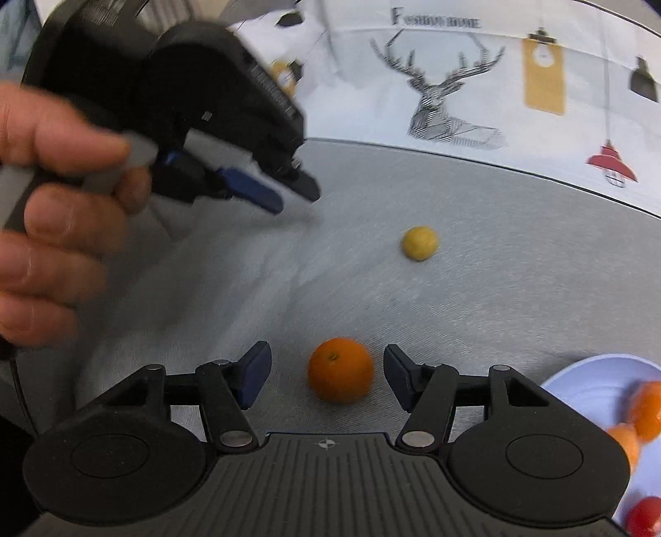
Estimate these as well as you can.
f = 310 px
Please tell me the depth of the pale blue plate as seen from the camera. No need to be exact. Answer: I'd say 5 inches.
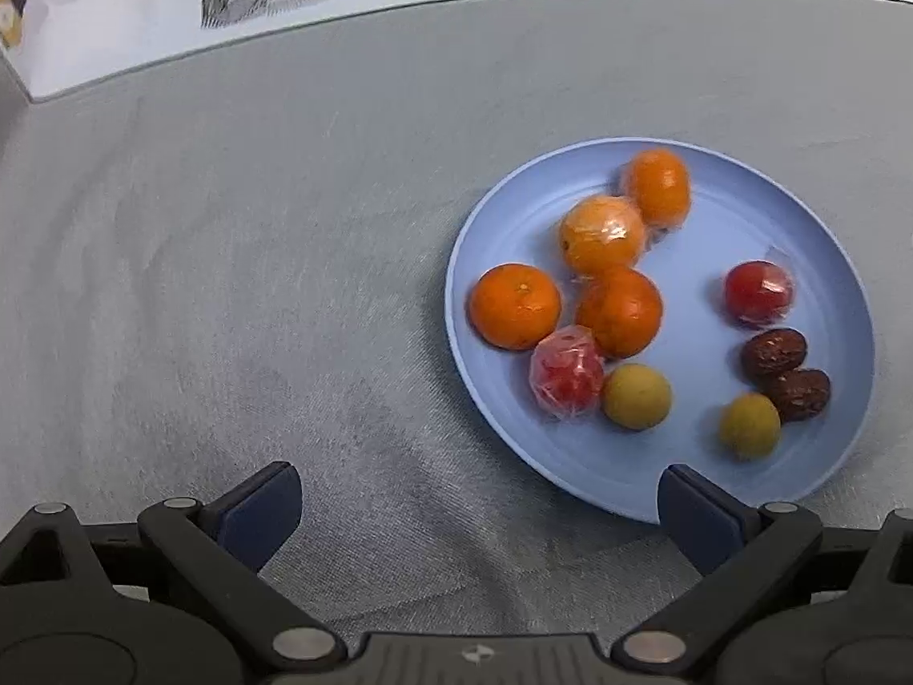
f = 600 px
Please tell me the depth of the wrapped red fruit as seen from the camera. No need to be exact. Answer: I'd say 9 inches.
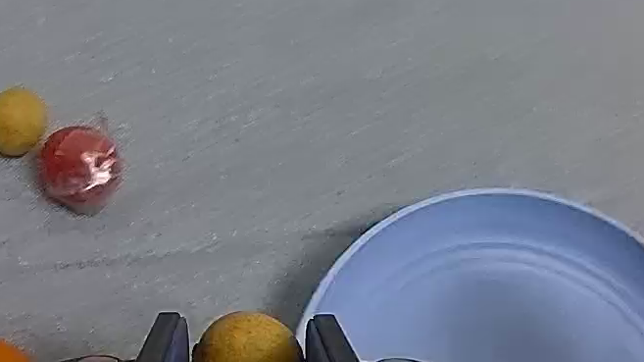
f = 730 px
Please tell me the depth of the light blue bowl as seen from the camera. No need to be exact. Answer: I'd say 11 inches.
